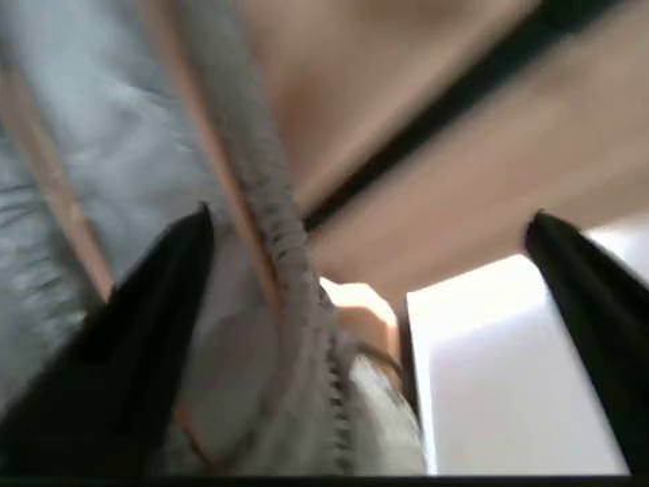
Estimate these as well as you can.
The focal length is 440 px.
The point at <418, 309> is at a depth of 1.269 m.
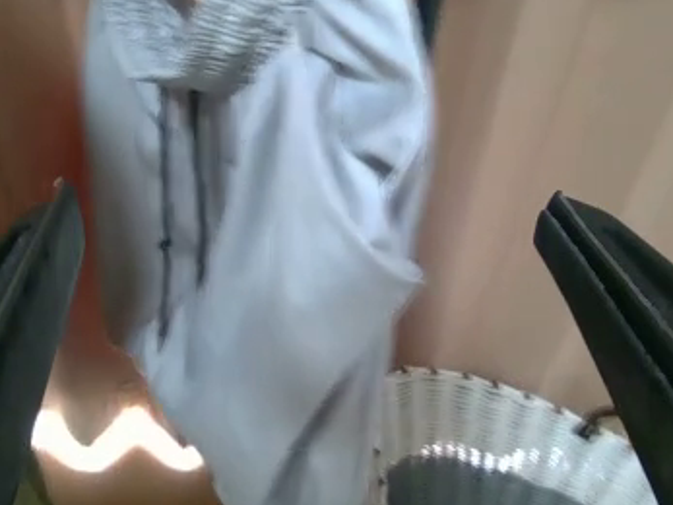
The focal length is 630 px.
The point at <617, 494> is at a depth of 0.739 m.
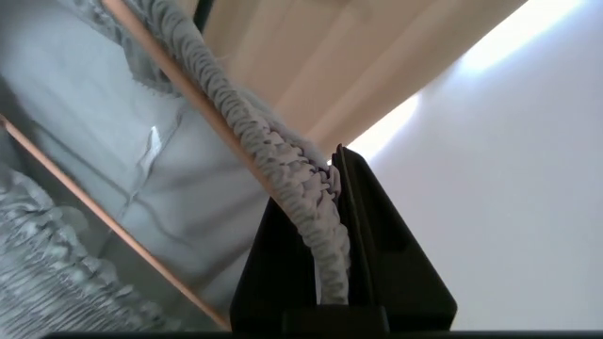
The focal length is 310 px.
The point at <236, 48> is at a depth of 0.885 m.
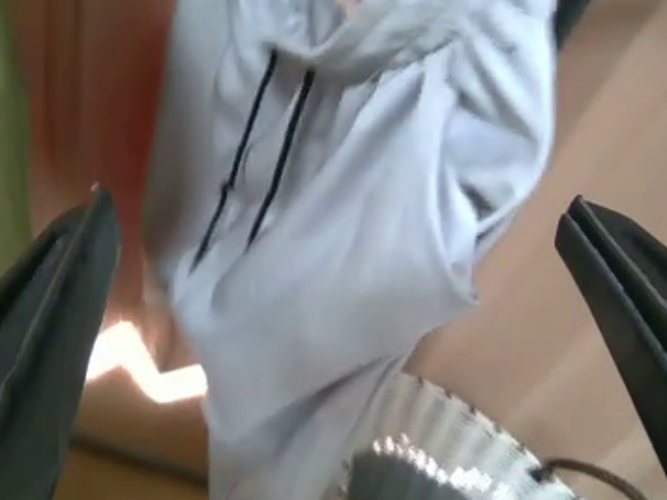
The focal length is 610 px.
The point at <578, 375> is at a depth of 0.982 m.
